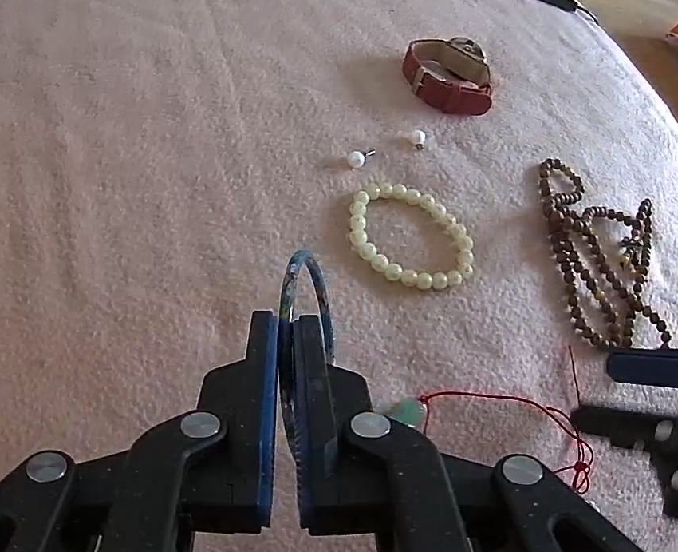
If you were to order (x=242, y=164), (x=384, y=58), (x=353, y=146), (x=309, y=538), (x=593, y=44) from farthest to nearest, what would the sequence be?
(x=593, y=44), (x=384, y=58), (x=353, y=146), (x=242, y=164), (x=309, y=538)

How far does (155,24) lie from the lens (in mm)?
259

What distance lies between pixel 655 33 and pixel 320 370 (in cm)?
182.5

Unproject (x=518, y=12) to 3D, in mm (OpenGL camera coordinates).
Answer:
(170, 229, -380)

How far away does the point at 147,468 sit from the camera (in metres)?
0.067

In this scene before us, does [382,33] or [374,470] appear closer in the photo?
[374,470]

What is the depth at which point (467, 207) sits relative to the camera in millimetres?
255

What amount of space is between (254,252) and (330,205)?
0.045m

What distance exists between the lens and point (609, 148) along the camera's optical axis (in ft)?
1.046

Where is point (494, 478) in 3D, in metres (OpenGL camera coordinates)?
(0.025, -0.033, -0.073)

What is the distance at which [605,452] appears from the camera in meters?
0.214

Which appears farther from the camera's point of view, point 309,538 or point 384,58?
point 384,58

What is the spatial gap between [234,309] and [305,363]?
104mm

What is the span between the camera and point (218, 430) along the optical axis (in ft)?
0.257

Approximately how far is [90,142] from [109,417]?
5.21 inches

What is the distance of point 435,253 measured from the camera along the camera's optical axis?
23.5 centimetres

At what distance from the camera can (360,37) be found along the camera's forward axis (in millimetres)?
298

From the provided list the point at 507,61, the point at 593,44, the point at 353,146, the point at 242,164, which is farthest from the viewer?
the point at 593,44

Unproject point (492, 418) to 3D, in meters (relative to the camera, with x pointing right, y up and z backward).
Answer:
(0.069, -0.065, -0.207)

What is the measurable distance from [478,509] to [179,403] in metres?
0.133

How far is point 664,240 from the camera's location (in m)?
0.296

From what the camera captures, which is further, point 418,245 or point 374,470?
point 418,245

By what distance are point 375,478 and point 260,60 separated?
25.2 centimetres
